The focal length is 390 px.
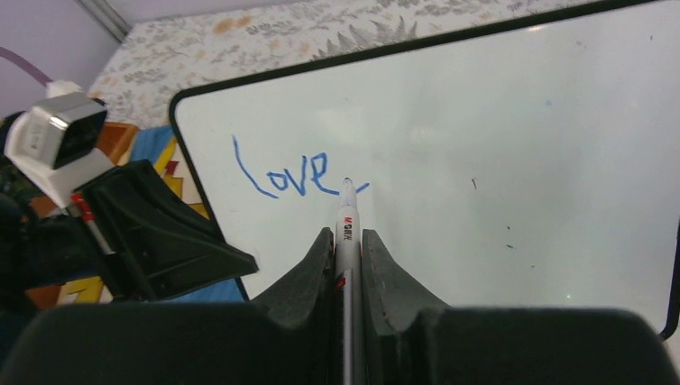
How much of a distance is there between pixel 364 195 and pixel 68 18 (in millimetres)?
750

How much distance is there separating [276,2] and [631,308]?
62.8cm

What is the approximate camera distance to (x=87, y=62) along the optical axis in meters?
0.74

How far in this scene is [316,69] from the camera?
221mm

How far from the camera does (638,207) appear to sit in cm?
20.2

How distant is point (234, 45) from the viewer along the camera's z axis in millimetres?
616

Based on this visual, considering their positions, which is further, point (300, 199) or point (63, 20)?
point (63, 20)

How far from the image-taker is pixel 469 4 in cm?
48.8

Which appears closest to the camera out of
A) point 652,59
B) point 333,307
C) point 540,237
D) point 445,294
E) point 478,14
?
point 333,307

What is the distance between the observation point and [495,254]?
239mm

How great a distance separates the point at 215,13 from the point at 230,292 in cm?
53.2

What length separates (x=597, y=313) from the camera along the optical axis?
33mm

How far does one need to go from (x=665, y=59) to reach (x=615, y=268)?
0.12m

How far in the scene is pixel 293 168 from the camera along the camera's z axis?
0.25 meters

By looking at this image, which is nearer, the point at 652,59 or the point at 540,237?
the point at 652,59

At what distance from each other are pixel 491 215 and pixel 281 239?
0.474ft

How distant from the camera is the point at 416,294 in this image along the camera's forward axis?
0.08 metres

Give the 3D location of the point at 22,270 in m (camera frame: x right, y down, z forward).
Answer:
(-0.237, 0.059, 0.296)

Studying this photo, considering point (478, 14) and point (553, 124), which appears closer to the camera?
point (553, 124)

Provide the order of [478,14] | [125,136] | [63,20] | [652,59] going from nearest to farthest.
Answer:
1. [652,59]
2. [478,14]
3. [125,136]
4. [63,20]

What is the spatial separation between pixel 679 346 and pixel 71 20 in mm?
947

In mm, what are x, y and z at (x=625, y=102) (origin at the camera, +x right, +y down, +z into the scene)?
(139, -44, 183)

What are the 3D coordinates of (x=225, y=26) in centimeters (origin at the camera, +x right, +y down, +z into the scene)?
(-19.2, -27.8, 65.5)
